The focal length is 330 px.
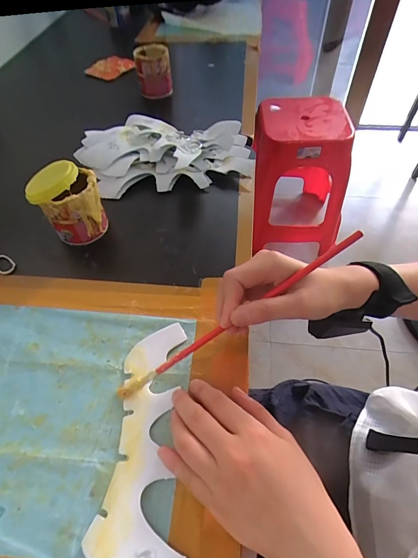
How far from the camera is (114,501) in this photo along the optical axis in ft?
0.829

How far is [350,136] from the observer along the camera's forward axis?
3.553ft

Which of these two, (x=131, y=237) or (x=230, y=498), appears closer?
(x=230, y=498)

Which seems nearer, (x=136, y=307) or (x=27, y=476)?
(x=27, y=476)

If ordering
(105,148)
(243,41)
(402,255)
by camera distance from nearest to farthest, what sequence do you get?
(105,148) < (243,41) < (402,255)

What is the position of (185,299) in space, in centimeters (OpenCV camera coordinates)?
(-2.6, 2.3, 36.8)

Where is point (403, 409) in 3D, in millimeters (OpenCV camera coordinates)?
(245, 165, 420)

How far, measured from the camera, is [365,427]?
421 mm

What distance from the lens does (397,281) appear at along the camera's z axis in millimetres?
312

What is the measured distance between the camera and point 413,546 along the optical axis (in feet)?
0.965

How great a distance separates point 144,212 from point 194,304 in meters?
0.161

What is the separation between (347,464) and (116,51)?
1064mm

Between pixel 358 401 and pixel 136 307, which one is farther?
pixel 358 401

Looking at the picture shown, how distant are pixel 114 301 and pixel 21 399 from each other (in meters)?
0.126

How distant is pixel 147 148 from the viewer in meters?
0.484

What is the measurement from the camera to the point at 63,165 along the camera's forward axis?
0.385 metres

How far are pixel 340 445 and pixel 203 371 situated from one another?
0.247 meters

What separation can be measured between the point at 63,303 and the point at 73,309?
0.014 m

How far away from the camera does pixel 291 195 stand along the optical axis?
1734 millimetres

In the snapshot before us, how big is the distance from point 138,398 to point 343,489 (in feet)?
0.931

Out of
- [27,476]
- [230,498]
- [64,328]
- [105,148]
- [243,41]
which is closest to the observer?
[230,498]

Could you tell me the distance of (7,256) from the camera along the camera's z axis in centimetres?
40.9

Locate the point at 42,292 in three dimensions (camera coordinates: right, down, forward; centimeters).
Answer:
(-18.9, 1.5, 37.7)
